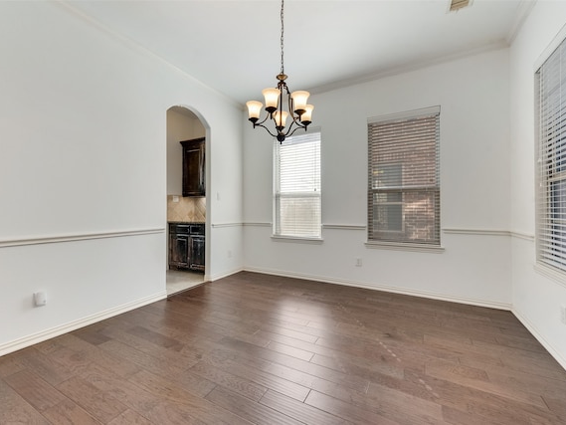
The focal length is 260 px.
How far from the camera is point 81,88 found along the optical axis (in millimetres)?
2420

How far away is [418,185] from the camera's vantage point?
3427 millimetres

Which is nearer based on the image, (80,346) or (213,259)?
(80,346)

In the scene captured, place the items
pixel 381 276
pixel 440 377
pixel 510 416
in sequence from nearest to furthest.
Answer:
pixel 510 416
pixel 440 377
pixel 381 276

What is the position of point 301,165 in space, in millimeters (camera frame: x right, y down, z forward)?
(304, -768, 4247)

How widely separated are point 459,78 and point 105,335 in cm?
471

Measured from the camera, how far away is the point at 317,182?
4120 mm

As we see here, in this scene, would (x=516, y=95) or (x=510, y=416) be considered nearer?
(x=510, y=416)

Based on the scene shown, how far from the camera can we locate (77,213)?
7.89ft

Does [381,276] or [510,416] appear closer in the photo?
[510,416]

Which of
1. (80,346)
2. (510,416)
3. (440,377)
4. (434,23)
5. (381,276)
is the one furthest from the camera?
(381,276)

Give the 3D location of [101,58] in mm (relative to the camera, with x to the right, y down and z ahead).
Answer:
(-1854, -1574, 2586)

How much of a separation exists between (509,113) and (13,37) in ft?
15.8

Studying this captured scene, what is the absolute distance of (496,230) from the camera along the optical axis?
3.01 m

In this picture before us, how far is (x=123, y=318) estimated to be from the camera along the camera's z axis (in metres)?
2.62

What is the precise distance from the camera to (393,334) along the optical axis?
235 centimetres

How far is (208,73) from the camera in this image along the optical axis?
3.55 metres

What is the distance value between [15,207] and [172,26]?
2.22 metres

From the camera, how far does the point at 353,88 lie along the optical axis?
3.79 m

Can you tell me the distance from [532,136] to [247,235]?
391 cm

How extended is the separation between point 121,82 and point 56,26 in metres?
0.63

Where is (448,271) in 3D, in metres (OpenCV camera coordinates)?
(2.06, 0.74, 3.26)

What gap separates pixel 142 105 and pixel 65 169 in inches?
45.3
